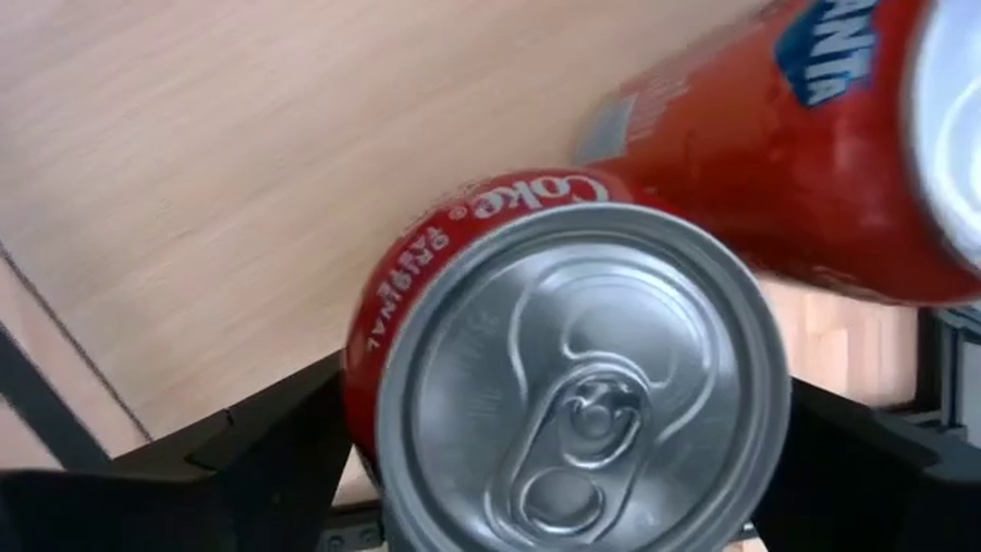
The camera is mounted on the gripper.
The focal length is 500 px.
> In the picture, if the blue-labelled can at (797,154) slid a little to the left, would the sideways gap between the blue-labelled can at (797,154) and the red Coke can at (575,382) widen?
no
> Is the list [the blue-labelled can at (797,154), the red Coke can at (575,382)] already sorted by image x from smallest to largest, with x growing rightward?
no
